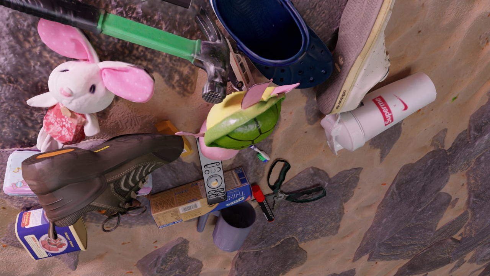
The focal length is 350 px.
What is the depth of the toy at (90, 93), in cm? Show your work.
Edges: (41, 18), (41, 152)
True size across the line of sight ≈ 18.2 cm
Apparent size = 152 - 18 = 134 px
Depth = focal length * true size / apparent size = 350 * 18.2 / 134 = 47.5 cm
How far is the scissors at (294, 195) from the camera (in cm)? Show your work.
Edges: (264, 195), (326, 195)
True size across the line of sight ≈ 14.8 cm
Apparent size = 326 - 264 = 62 px
Depth = focal length * true size / apparent size = 350 * 14.8 / 62 = 83.5 cm
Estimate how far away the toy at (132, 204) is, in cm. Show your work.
Edges: (102, 214), (150, 190)
True size across the line of sight ≈ 10.4 cm
Apparent size = sqrt((150 - 102)^2 + (214 - 190)^2) = 54 px
Depth = focal length * true size / apparent size = 350 * 10.4 / 54 = 67.4 cm
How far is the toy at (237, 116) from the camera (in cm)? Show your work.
Edges: (203, 155), (299, 84)
True size across the line of sight ≈ 18.2 cm
Apparent size = sqrt((299 - 203)^2 + (155 - 84)^2) = 119 px
Depth = focal length * true size / apparent size = 350 * 18.2 / 119 = 53.5 cm
